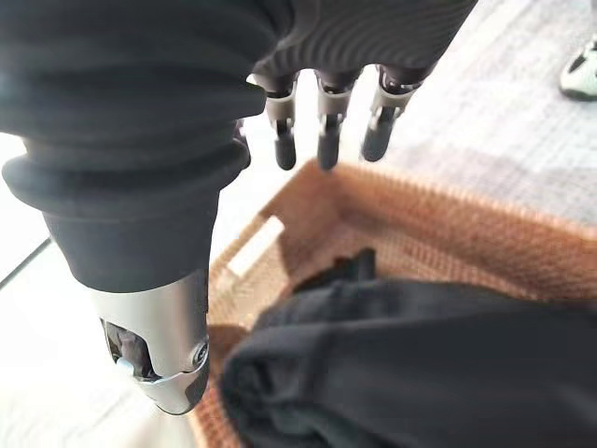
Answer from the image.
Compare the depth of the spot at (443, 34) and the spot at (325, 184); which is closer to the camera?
the spot at (443, 34)
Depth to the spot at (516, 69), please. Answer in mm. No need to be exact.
556 mm
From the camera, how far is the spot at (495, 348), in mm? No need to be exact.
177 mm
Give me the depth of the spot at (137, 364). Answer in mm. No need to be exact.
69 mm
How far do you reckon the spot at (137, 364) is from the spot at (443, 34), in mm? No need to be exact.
125 mm
